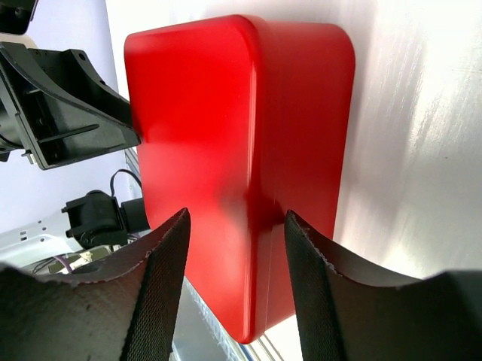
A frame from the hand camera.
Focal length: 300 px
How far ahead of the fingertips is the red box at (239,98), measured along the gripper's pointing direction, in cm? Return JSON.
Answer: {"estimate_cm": 2.6}
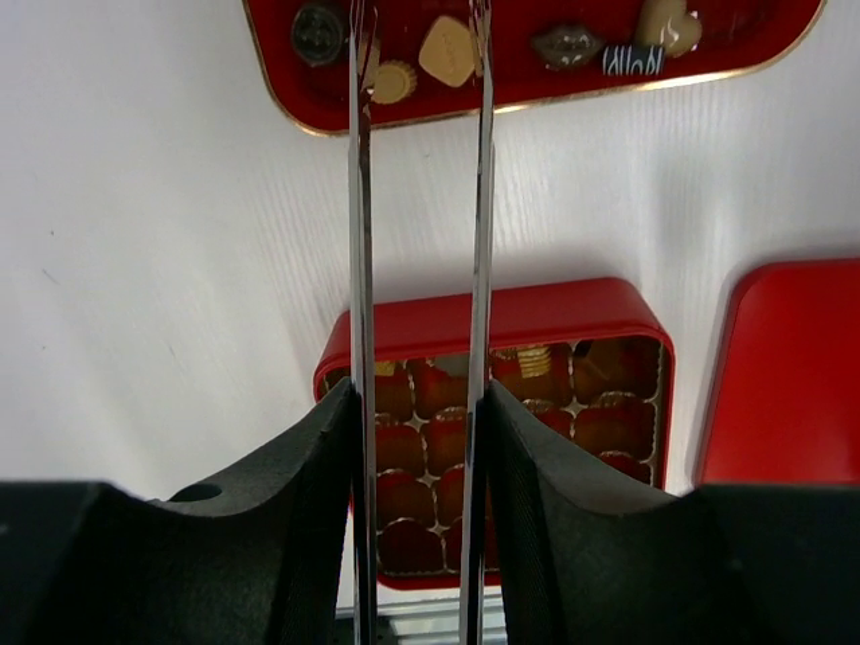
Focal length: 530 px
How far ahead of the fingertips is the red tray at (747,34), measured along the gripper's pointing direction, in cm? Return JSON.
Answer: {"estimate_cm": 16.5}
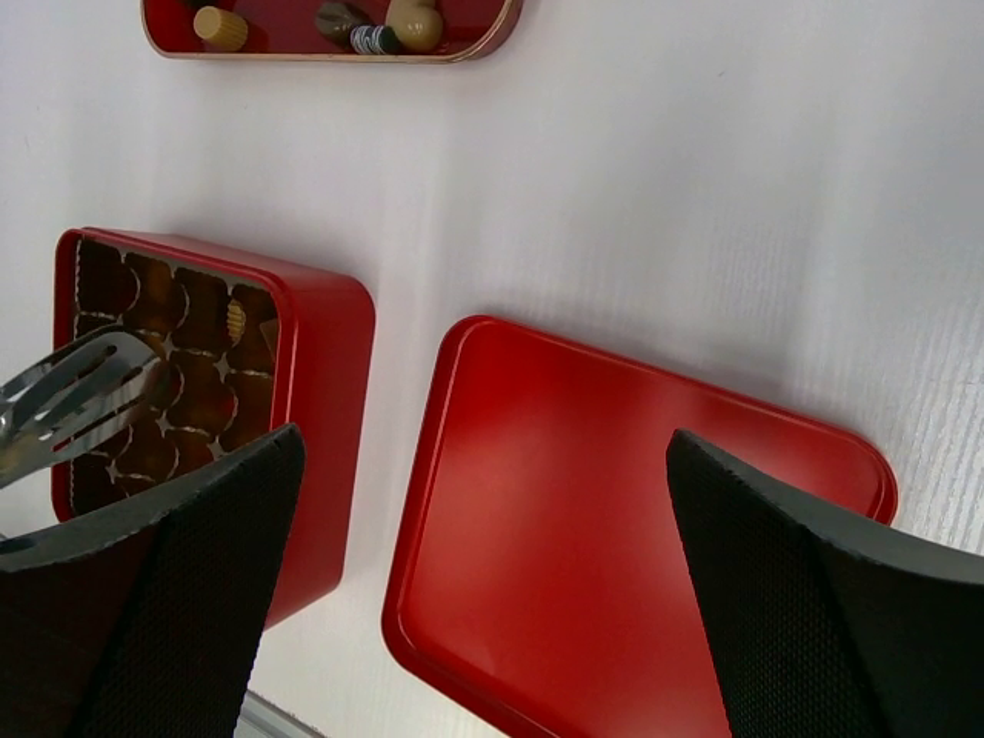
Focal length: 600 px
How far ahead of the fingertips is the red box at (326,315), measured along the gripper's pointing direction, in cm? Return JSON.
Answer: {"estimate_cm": 11.2}
